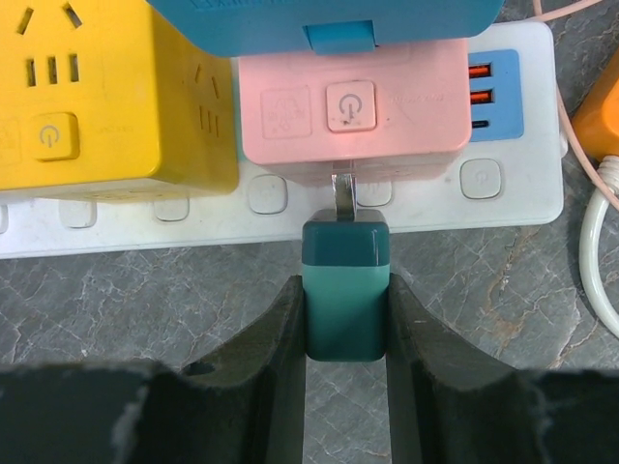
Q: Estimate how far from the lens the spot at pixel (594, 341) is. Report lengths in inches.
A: 6.8in
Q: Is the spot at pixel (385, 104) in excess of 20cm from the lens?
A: no
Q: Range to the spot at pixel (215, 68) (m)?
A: 0.151m
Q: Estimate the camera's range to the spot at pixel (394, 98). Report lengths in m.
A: 0.103m
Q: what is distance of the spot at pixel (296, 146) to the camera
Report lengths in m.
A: 0.109m
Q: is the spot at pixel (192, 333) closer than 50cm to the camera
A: yes
